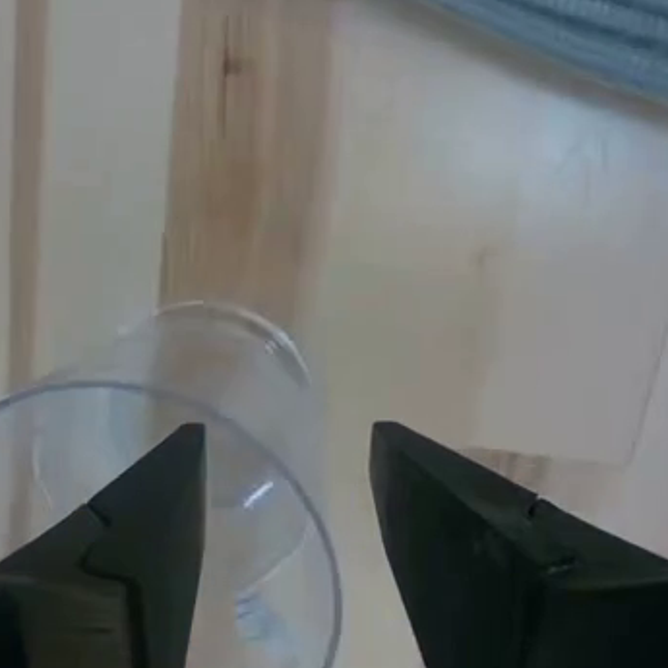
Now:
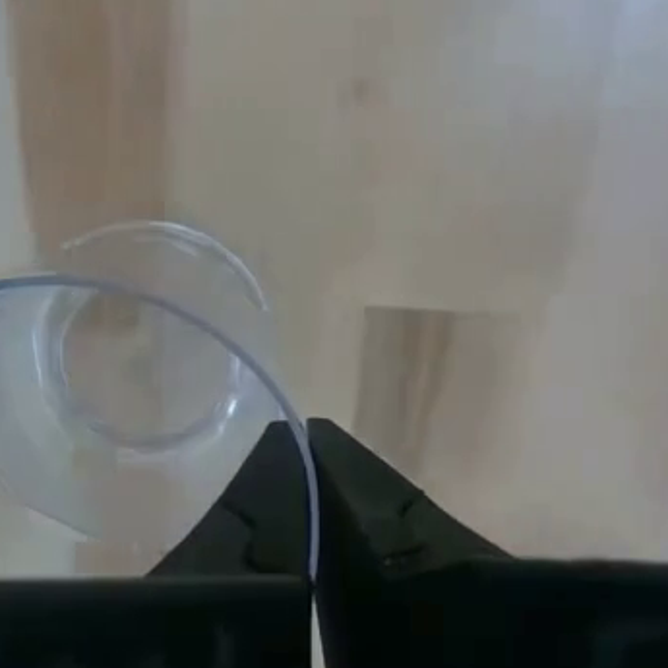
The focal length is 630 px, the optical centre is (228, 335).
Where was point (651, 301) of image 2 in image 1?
out of view
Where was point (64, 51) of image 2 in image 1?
[219, 196]
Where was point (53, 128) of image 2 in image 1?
[195, 261]
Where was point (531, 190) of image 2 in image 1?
[629, 352]
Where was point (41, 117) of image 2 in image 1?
[185, 250]
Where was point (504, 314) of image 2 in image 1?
[599, 460]
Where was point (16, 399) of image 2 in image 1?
hidden
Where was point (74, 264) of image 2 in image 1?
[194, 386]
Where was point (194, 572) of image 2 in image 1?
on the gripper
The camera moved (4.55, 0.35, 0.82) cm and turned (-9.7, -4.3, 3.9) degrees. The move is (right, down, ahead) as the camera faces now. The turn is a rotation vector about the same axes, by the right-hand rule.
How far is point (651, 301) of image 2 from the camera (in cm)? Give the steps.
Match in image 1: out of view, so can't triangulate
Estimated depth ≈ 14.7 cm
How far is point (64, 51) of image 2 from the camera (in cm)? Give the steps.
Match in image 1: (219, 196)
Lens distortion: small
With the camera's turn undone = (219, 196) rotated by (9.7, 4.3, -3.9) degrees = (253, 78)
Disparity in x = 253 − 64 = 189 px
Pixels from centre = 253 − 228 = 25 px
Depth = (focal length × move right − pixels from centre × move ahead) / disparity = (630 × 4.55 − 25 × 0.82) / 189 = (2866.5 − 20.5) / 189 = 2846 / 189 = 15.1 cm
